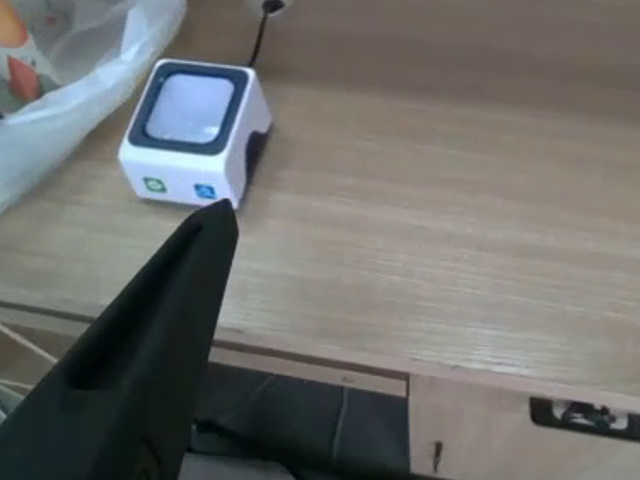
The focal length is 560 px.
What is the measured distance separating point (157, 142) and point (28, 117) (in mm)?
132

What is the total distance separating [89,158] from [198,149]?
0.13m

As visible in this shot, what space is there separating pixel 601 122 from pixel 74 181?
485 millimetres

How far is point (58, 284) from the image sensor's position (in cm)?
46.6

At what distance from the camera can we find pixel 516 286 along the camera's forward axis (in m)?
0.42

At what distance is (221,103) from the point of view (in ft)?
1.59

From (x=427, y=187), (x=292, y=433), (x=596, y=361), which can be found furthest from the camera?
(x=292, y=433)

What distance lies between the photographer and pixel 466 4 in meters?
0.62

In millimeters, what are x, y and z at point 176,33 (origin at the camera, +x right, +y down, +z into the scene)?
(-150, -222, 628)

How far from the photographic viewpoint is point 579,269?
0.42m

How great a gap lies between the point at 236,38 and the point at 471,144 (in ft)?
0.93

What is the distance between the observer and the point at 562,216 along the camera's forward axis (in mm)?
448

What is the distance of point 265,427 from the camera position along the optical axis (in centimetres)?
107.2

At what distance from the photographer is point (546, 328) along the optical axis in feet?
1.29

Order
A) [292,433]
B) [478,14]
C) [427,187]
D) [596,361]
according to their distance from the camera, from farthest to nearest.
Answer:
1. [292,433]
2. [478,14]
3. [427,187]
4. [596,361]

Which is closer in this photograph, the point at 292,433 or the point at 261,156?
the point at 261,156

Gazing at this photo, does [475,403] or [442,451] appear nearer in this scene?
[475,403]

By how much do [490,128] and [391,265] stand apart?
0.18 metres

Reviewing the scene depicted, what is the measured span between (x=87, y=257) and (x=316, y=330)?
0.20 meters

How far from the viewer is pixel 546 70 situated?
548mm

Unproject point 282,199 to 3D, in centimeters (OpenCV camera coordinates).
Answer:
(-3.0, -3.5, 48.9)

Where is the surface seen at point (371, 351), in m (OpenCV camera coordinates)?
(0.038, 0.080, 0.402)

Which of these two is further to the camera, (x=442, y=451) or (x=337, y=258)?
(x=442, y=451)
